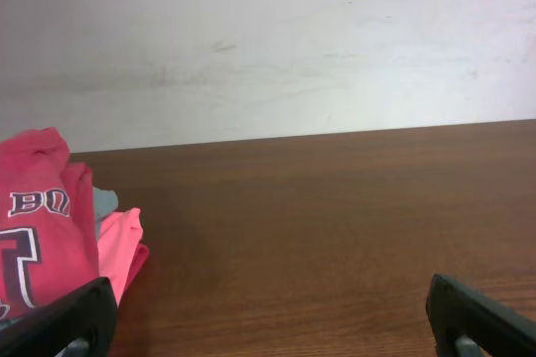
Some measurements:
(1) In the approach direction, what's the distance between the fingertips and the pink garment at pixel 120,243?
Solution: Along where the gripper points, the separation between its tips and the pink garment at pixel 120,243 is 192 millimetres.
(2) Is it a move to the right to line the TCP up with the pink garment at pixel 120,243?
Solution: no
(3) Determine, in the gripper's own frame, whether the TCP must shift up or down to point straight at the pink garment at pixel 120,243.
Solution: To aim directly at the pink garment at pixel 120,243, the end effector must shift, in its own frame, down.
